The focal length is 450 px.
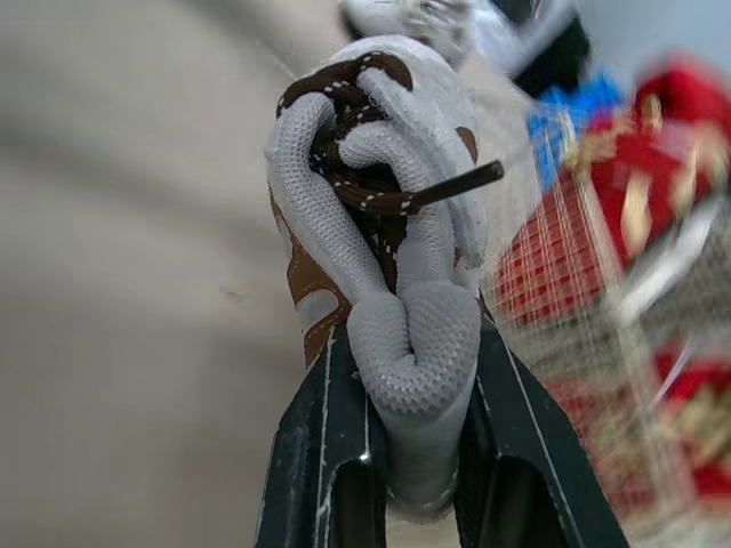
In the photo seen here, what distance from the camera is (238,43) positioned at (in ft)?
1.101

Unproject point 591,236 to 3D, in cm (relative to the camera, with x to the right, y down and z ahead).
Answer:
(12.1, -2.2, 23.3)

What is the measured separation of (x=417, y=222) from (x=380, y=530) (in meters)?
0.049

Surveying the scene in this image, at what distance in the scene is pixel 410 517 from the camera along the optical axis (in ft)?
0.251

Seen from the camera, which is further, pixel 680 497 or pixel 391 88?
pixel 680 497

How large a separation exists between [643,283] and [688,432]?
0.096m

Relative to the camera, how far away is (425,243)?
7.8 cm

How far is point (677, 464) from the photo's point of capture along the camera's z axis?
0.160 m

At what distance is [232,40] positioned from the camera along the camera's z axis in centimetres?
33.2

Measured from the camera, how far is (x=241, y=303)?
0.797 ft

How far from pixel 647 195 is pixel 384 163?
0.661ft

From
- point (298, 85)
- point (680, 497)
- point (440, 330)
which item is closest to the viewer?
point (440, 330)

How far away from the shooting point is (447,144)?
0.263 ft

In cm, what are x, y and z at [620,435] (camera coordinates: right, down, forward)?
(10.4, 6.3, 17.6)

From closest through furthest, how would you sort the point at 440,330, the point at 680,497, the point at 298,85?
the point at 440,330, the point at 298,85, the point at 680,497

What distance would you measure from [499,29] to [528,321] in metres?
0.702

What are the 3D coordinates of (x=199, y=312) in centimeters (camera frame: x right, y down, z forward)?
(-8.4, 1.7, 22.6)

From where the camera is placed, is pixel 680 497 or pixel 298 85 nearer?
pixel 298 85

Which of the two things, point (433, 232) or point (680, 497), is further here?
point (680, 497)

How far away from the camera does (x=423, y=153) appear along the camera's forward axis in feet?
0.258

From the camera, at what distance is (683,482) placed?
156 mm

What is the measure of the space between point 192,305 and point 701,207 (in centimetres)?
26.9
